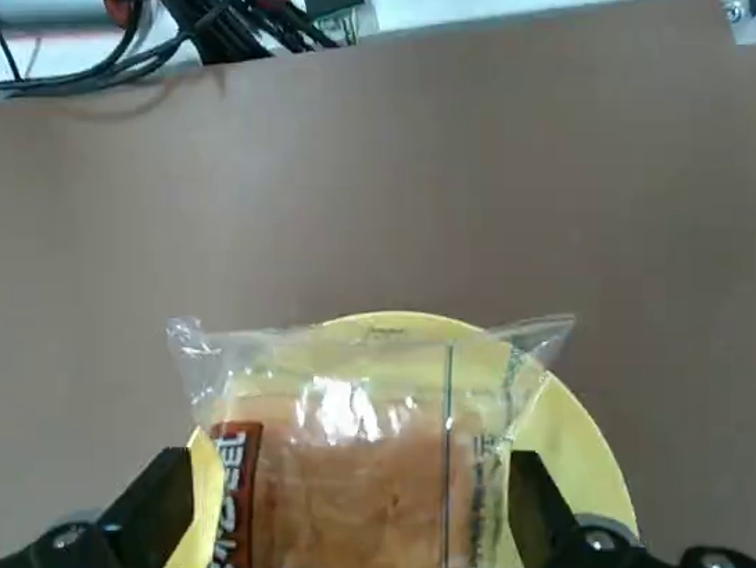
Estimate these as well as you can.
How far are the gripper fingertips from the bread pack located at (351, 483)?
about 0.9 cm
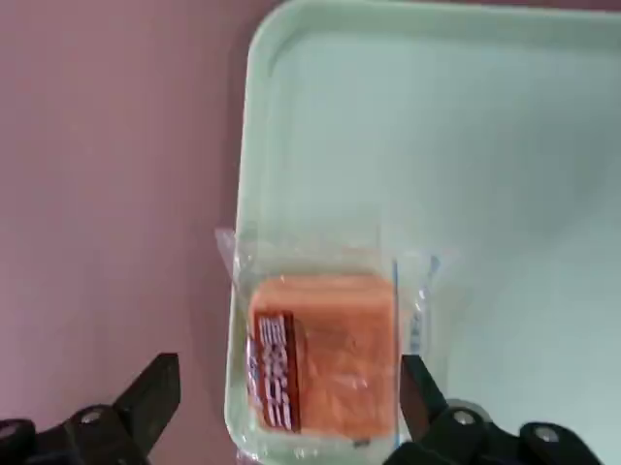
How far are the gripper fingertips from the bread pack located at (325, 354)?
about 2.1 cm
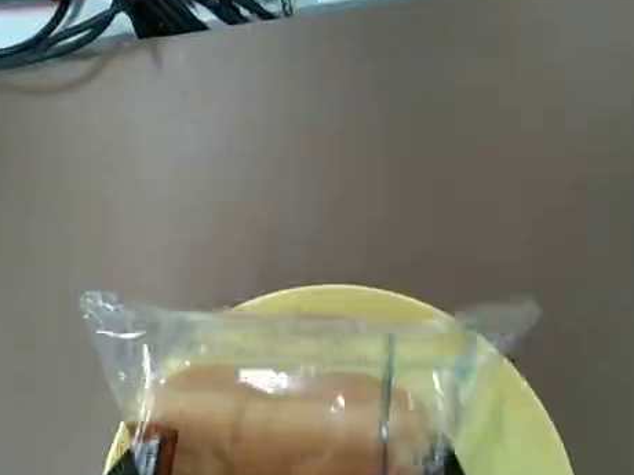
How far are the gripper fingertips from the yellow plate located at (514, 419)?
about 10.2 cm
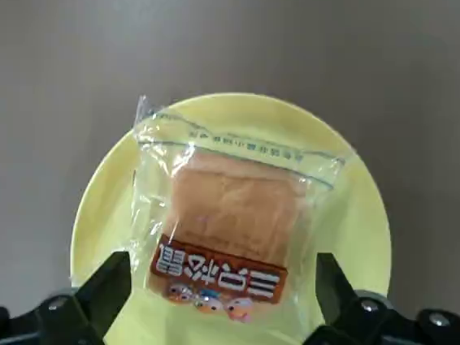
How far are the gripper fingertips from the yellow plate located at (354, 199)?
about 9.4 cm
